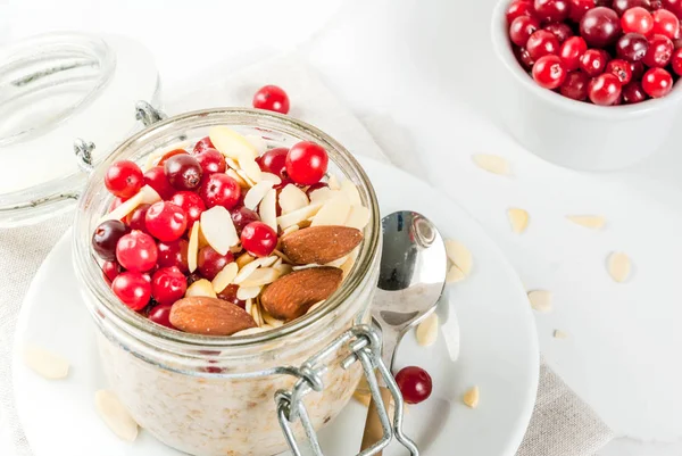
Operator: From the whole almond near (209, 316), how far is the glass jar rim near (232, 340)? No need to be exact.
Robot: About 1 cm.
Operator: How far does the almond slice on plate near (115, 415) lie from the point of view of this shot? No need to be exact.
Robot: The almond slice on plate near (115, 415) sits about 35 cm away.
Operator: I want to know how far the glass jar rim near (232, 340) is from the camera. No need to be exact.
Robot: Around 30 cm.
